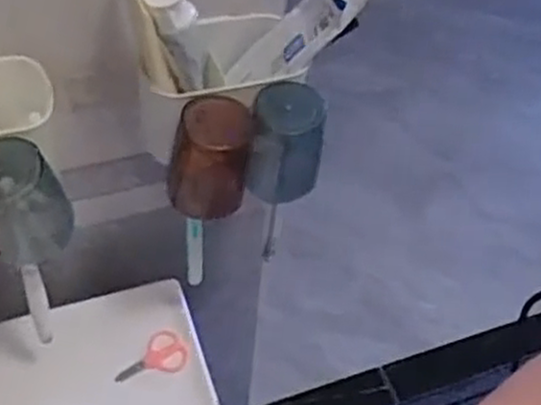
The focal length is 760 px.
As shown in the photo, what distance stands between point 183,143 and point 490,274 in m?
1.444

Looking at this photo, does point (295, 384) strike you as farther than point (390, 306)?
No

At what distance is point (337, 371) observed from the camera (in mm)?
1590

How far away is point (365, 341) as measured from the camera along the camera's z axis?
5.437 feet

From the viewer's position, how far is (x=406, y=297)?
1.755m

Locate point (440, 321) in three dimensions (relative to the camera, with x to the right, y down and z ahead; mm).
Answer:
(382, 264, 1714)

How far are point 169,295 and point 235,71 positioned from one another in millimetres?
249

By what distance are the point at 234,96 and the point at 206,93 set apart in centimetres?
2.1

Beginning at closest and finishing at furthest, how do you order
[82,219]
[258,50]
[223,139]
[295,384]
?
[223,139], [258,50], [82,219], [295,384]

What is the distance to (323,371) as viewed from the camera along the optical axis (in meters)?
1.587

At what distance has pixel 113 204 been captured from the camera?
731 mm

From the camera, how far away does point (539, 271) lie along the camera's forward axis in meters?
1.867

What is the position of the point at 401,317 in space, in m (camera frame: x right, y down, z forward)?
(0.294, 0.255, 1.716)

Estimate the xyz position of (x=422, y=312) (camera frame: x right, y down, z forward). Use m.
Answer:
(0.345, 0.247, 1.733)

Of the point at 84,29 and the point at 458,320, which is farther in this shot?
the point at 458,320

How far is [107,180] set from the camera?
2.329 feet

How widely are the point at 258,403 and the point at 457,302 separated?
1.765 feet

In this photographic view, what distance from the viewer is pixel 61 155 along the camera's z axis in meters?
0.656

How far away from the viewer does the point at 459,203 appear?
6.563 feet

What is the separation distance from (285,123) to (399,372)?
1144mm

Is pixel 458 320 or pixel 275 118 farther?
pixel 458 320

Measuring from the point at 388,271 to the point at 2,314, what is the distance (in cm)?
120.2

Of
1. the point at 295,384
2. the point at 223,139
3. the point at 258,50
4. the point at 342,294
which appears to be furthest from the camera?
the point at 342,294
